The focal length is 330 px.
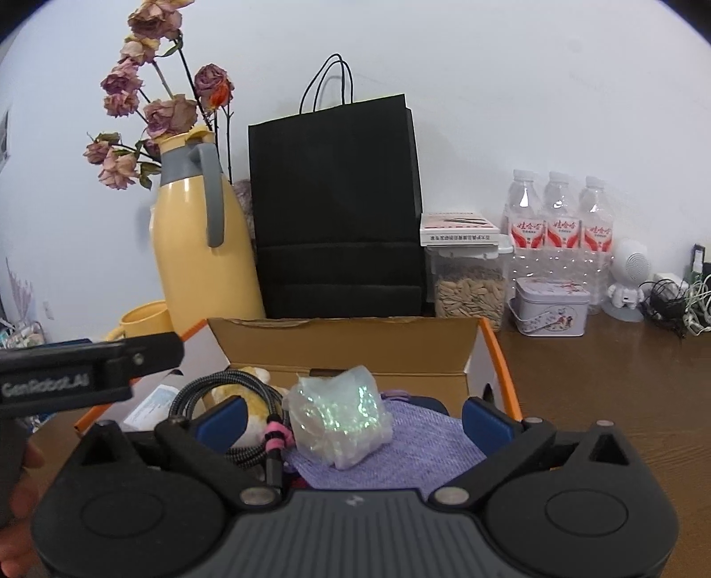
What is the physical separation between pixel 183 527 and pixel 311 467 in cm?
15.4

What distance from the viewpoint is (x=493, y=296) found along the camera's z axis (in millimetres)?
408

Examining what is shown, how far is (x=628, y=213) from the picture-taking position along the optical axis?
1.328 feet

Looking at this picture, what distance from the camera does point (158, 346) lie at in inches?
5.38

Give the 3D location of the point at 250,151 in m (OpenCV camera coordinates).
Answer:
(-0.163, -0.261, 0.444)

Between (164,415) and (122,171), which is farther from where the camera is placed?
(122,171)

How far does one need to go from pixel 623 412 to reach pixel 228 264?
0.481m

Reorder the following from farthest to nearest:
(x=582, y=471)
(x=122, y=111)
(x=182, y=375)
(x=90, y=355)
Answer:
(x=122, y=111), (x=182, y=375), (x=90, y=355), (x=582, y=471)

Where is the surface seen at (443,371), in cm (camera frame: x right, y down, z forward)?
(9.4, 5.5, 34.8)

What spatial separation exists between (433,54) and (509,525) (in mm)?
591

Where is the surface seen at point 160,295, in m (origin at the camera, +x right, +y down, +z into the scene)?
(-0.509, -0.064, 0.751)

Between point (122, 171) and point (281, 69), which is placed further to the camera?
point (281, 69)

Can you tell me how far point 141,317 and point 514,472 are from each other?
55.7cm

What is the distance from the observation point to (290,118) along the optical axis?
0.415m

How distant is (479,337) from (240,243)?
1.014 ft

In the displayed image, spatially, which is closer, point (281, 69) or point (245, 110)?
point (281, 69)

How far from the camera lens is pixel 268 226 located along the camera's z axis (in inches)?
19.01

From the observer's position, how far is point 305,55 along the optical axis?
0.441 meters

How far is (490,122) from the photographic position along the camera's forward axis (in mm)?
424

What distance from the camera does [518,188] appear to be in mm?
438

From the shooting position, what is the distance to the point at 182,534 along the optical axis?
41 millimetres

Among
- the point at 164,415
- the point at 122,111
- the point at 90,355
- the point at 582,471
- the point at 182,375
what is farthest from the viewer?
the point at 122,111

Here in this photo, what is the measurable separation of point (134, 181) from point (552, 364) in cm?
67.9
